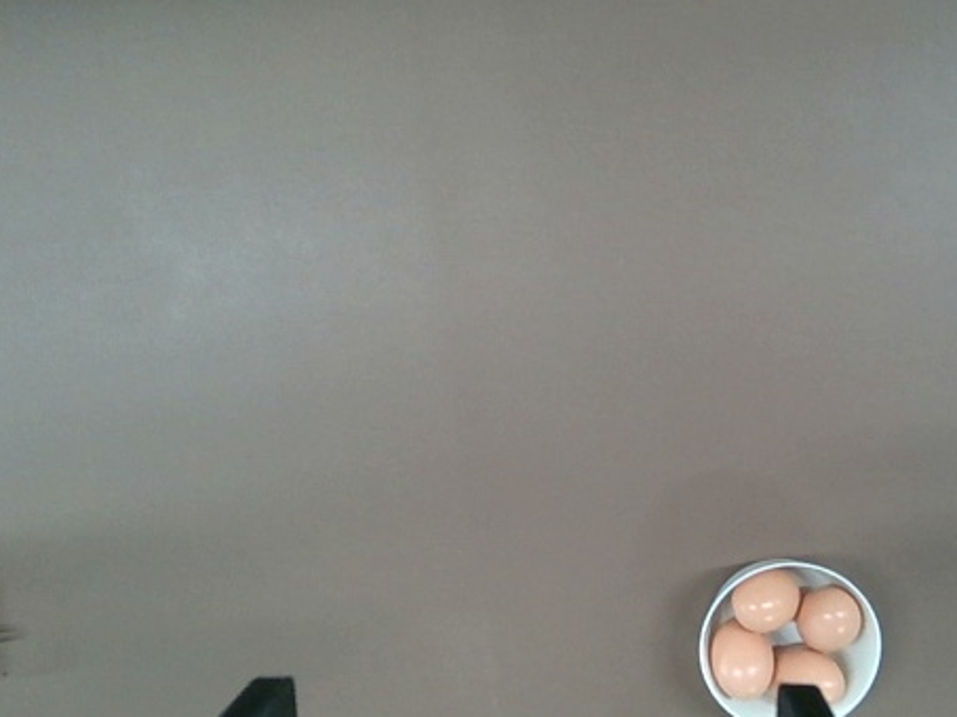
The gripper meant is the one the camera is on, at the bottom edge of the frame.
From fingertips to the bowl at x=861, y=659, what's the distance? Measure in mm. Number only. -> 433
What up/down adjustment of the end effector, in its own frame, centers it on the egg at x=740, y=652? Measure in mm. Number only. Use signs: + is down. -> 144
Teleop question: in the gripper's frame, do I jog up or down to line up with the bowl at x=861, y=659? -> down
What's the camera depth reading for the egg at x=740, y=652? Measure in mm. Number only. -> 532
